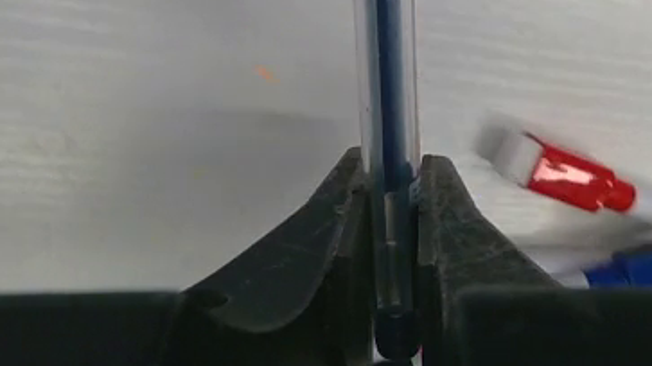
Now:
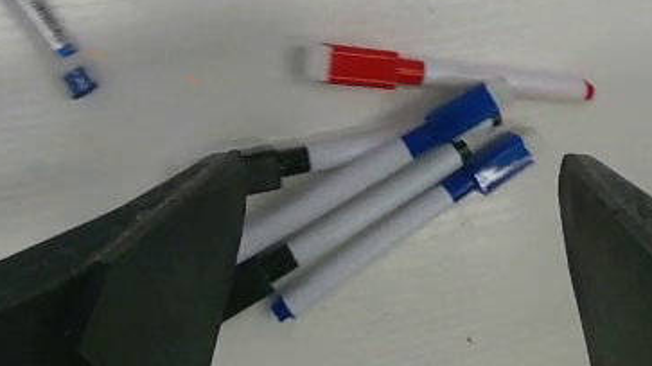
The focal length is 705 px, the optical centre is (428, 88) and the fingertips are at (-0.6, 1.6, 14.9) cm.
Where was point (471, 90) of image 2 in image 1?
out of view
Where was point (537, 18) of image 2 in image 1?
out of view
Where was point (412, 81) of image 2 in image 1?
[616, 207]
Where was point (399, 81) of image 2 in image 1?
[603, 204]
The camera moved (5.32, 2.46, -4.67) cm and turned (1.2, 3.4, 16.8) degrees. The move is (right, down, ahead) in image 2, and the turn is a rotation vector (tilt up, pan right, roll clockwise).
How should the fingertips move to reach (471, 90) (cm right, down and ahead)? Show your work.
In image 1: out of view, so can't triangulate
Estimated depth ≈ 23.5 cm
Right of the camera = (x − centre x) × depth / focal length = (471 − 428) × 23.5 / 705 = 1.4 cm
Down from the camera = (y − centre y) × depth / focal length = (90 − 88) × 23.5 / 705 = 0.1 cm
Offset = (right, down, depth) − fingertips = (1.4, 0.1, 23.5) − (-0.6, 1.6, 14.9) = (2.0, -1.5, 8.6) cm
Would closing now pinch that exact spot? no
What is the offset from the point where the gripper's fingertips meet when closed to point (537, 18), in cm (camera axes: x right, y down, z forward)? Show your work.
In image 1: out of view, so can't triangulate
Estimated depth ≈ 26.5 cm
Right of the camera = (x − centre x) × depth / focal length = (537 − 428) × 26.5 / 705 = 4.1 cm
Down from the camera = (y − centre y) × depth / focal length = (18 − 88) × 26.5 / 705 = -2.6 cm
Offset = (right, down, depth) − fingertips = (4.1, -2.6, 26.5) − (-0.6, 1.6, 14.9) = (4.7, -4.2, 11.6) cm
Would closing now pinch that exact spot? no
